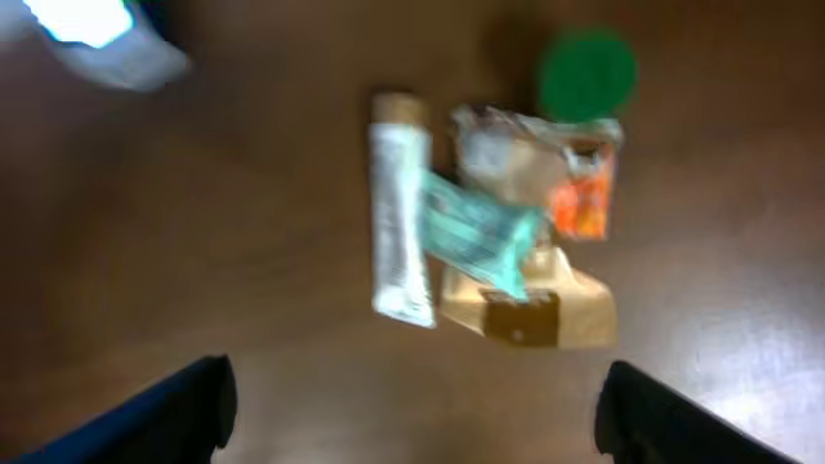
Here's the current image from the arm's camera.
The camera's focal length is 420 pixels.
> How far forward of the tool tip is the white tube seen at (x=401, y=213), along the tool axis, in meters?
around 0.277 meters
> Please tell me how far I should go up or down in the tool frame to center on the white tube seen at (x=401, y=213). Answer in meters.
0.071 meters down
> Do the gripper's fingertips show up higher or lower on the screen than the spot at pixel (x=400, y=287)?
lower
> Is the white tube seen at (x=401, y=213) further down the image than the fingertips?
no
